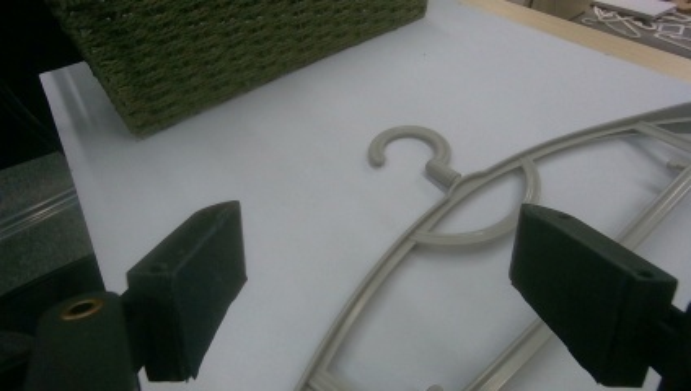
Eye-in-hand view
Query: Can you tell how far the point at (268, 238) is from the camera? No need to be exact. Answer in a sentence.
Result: The point at (268, 238) sits 0.24 metres from the camera.
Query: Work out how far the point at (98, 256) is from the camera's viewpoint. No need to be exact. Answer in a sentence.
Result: From the viewpoint of this photo, the point at (98, 256) is 0.24 metres away.
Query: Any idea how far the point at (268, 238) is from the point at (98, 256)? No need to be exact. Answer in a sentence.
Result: The Euclidean distance from the point at (268, 238) to the point at (98, 256) measures 0.12 metres.
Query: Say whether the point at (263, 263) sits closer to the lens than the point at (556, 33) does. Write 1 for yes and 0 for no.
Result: 1
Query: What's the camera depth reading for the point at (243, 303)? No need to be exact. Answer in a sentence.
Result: Along the camera's viewing axis, the point at (243, 303) is 0.21 metres out.
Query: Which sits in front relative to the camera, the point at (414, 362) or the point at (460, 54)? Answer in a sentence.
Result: Checking the point at (414, 362) against the point at (460, 54), the one with less depth is the point at (414, 362).
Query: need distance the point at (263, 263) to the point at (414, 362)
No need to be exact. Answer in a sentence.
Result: As the crow flies, the point at (263, 263) to the point at (414, 362) is 0.11 metres.
